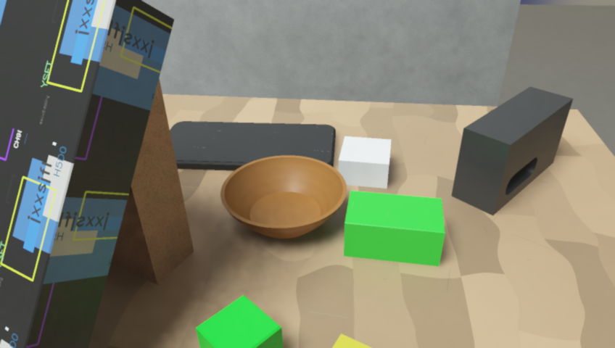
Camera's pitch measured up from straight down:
57 degrees
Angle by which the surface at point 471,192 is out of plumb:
0 degrees
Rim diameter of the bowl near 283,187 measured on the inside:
7.9 cm
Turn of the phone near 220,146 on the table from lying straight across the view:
5 degrees
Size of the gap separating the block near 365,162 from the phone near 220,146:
0.7 cm
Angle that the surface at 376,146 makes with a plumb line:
90 degrees
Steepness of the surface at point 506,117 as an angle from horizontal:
0 degrees
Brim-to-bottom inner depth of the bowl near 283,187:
2.1 cm
